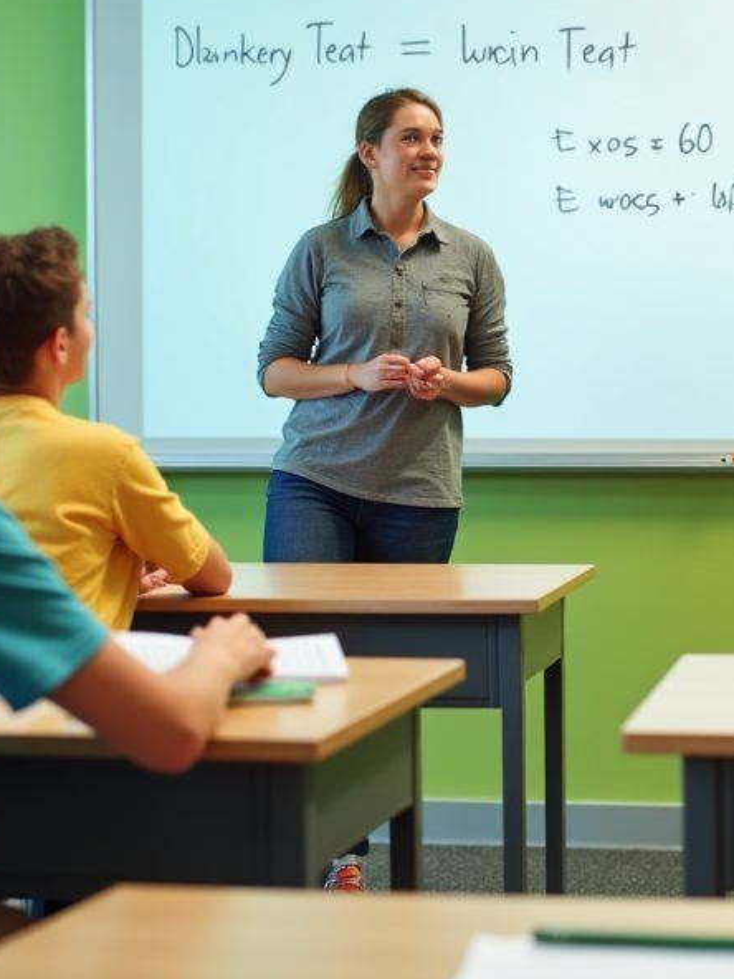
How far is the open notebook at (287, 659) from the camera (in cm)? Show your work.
Opposite edges: (132, 655), (345, 658)
Physical size ≈ 26.3 cm
Size in the image = √((345 - 132)² + (658 - 655)²) = 213 px
Focal length ≈ 1680 px
Depth = focal length × physical size / size in the image = 1680 × 26.3 / 213 = 207.4 cm
